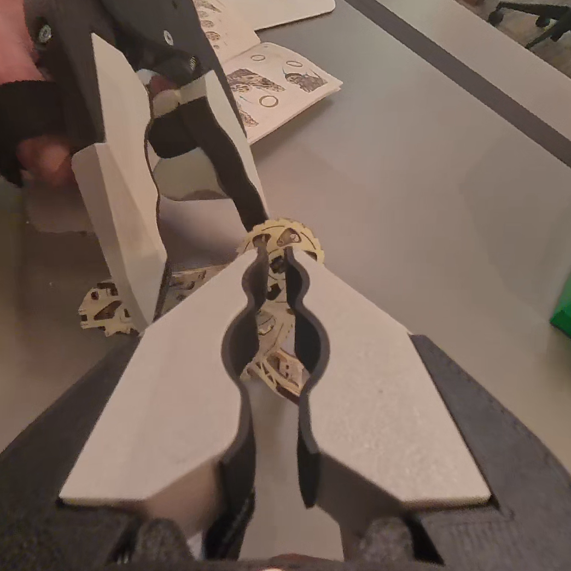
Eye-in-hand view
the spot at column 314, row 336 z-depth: 10 centimeters
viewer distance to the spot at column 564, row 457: 25 centimeters
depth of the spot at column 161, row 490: 6 centimeters
